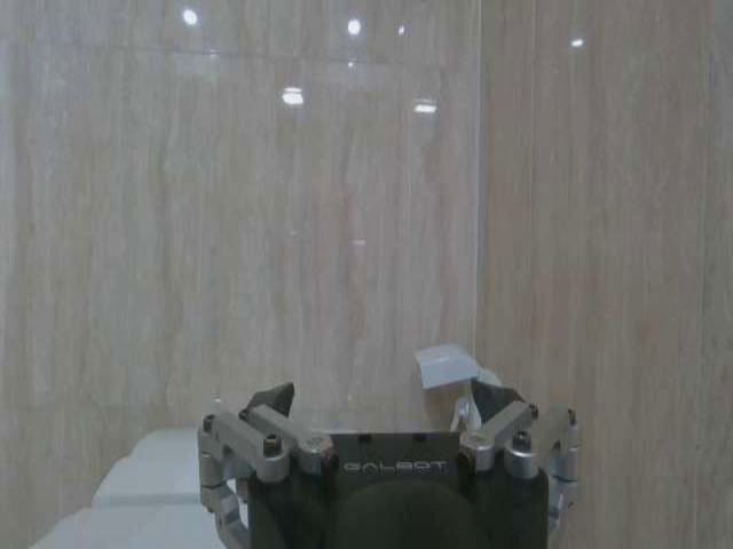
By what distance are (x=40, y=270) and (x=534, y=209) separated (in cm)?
100.2

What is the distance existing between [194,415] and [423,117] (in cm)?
71.8

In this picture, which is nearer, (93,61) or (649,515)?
(649,515)

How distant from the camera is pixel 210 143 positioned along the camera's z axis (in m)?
0.815

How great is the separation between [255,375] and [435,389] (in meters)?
0.408

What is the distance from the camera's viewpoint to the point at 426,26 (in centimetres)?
84.7

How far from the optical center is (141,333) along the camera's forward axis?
2.657 ft

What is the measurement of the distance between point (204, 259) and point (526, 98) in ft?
2.260

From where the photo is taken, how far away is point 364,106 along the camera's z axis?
83.8 cm

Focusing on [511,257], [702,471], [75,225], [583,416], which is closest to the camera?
[702,471]

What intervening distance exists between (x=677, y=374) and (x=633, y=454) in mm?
86

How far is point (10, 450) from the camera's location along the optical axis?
791mm

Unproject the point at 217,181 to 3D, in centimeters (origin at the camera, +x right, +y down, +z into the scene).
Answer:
(-34.0, -15.7, 81.7)

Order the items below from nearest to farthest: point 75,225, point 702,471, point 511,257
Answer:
point 702,471 < point 511,257 < point 75,225

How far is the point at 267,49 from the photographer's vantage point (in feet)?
2.703

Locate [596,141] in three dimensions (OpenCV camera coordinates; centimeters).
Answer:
(27.8, -12.5, 45.8)

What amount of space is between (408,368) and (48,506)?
81.3 cm

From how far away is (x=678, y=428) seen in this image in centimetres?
33.4

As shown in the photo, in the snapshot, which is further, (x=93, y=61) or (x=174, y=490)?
(x=93, y=61)

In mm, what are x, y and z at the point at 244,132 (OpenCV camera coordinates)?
(-280, -239, 820)

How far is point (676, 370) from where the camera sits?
338 millimetres

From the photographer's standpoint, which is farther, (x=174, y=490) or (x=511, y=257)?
(x=511, y=257)

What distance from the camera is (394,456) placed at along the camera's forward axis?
13.3 cm
